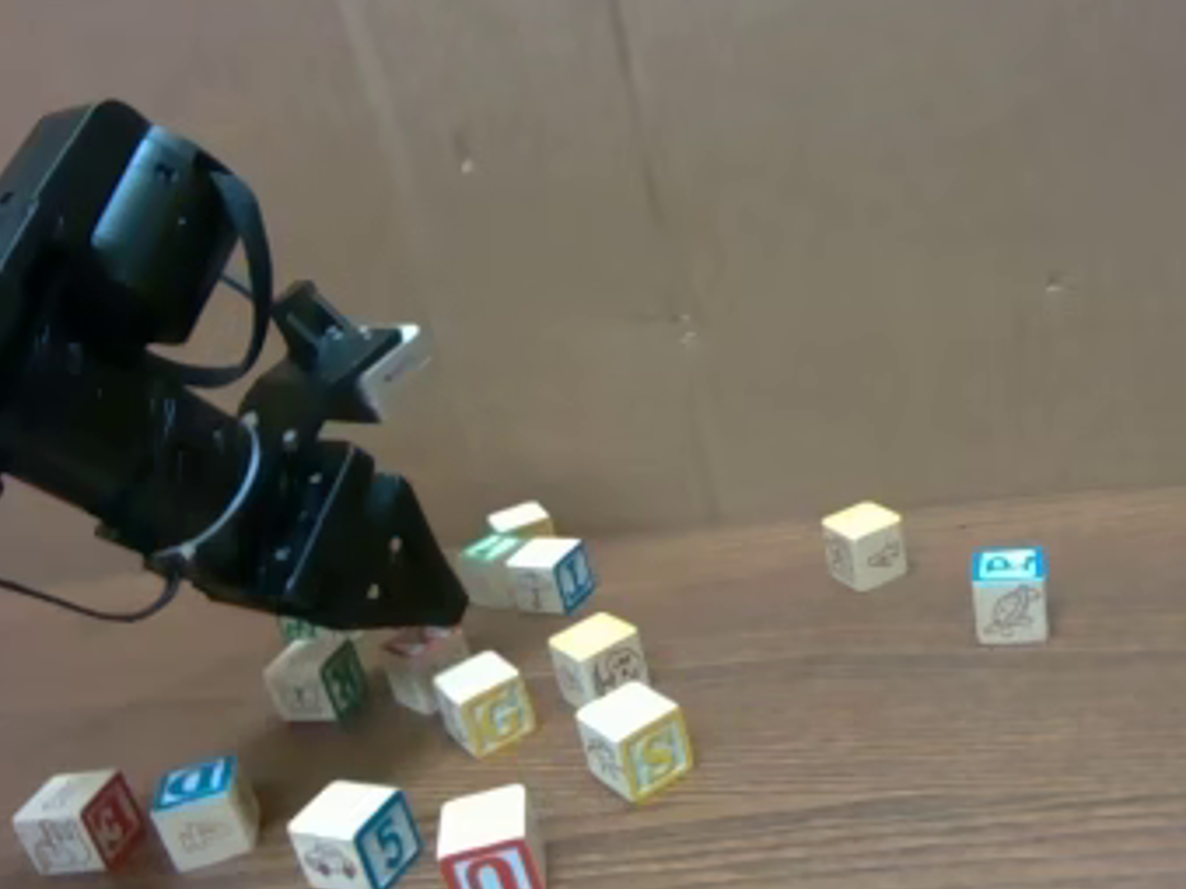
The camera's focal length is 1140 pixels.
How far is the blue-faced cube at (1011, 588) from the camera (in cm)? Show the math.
Physical size ≈ 4.0 cm
Opposite edges: (1011, 547), (1011, 642)
Size in pixels = 642 - 547 = 95 px
Distance = focal length * physical size / size in pixels = 1140 * 4.0 / 95 = 48.0 cm
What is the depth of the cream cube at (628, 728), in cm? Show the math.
Physical size ≈ 4.1 cm
Opposite edges: (609, 694), (662, 788)
Size in pixels = sqrt((662 - 609)^2 + (788 - 694)^2) = 108 px
Distance = focal length * physical size / size in pixels = 1140 * 4.1 / 108 = 43.3 cm
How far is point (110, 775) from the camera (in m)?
0.460
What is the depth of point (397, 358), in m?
0.470
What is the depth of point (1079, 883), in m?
0.352
